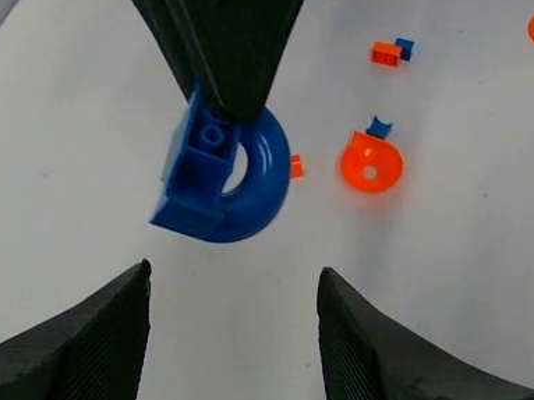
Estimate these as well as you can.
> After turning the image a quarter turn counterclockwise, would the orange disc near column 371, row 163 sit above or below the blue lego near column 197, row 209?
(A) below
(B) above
B
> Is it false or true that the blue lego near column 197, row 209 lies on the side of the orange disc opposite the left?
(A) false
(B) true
A
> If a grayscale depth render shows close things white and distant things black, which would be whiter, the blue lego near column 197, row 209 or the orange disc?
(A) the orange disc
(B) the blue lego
B
